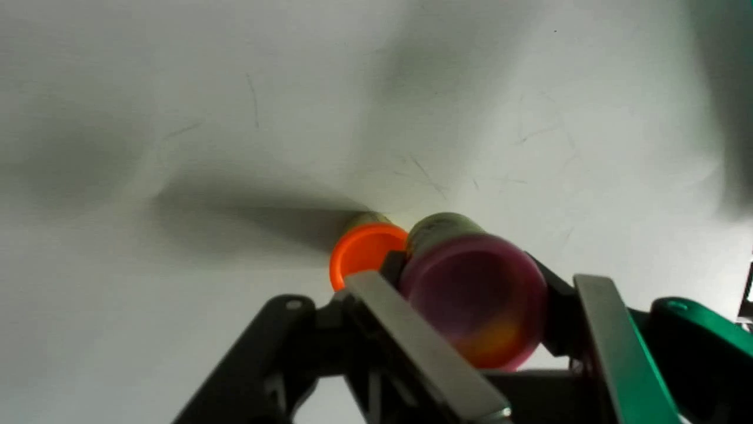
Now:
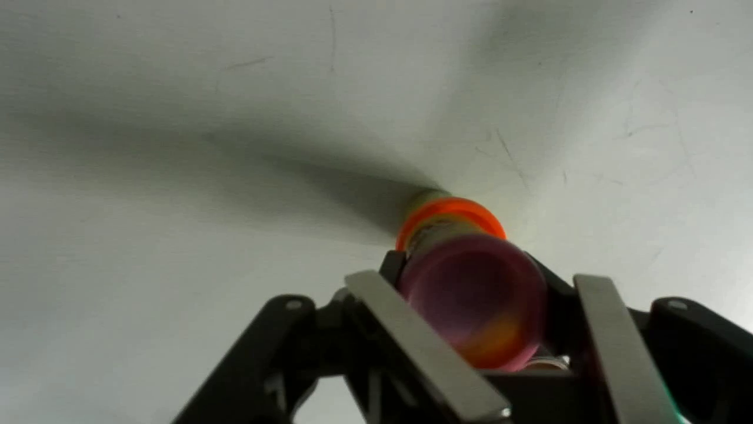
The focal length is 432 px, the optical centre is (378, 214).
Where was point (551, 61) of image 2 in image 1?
[445, 89]
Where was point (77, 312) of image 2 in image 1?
[65, 368]
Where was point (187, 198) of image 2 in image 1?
[148, 252]
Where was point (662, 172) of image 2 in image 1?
[557, 168]
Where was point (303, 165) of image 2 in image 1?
[246, 208]
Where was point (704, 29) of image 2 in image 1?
[569, 44]
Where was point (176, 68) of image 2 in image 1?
[120, 142]
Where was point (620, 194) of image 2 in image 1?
[525, 191]
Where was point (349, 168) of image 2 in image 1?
[287, 205]
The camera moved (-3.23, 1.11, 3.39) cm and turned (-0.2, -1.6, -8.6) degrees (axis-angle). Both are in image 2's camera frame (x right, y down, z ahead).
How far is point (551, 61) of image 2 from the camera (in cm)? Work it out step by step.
In image 1: (445, 89)
Lens distortion: small
Corrected for the turn = (445, 89) rotated by (0.2, 1.6, 8.6) degrees = (476, 99)
Parallax in x = 476 - 551 = -75 px
Pixels from centre = 476 - 378 = 98 px
Depth = (focal length * move right - pixels from centre * move ahead) / parallax = (432 * (-3.23) - 98 * 3.39) / (-75) = (-1395.36 - 332.22) / (-75) = -1727.58 / (-75) = 23.0 cm
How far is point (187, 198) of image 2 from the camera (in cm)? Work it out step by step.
In image 1: (148, 252)
Lens distortion: small
Corrected for the turn = (148, 252) rotated by (0.2, 1.6, 8.6) degrees = (160, 217)
Parallax in x = 160 - 187 = -27 px
Pixels from centre = 160 - 378 = -218 px
Depth = (focal length * move right - pixels from centre * move ahead) / parallax = (432 * (-3.23) - (-218) * 3.39) / (-27) = (-1395.36 - (-739.02)) / (-27) = -656.34 / (-27) = 24.3 cm
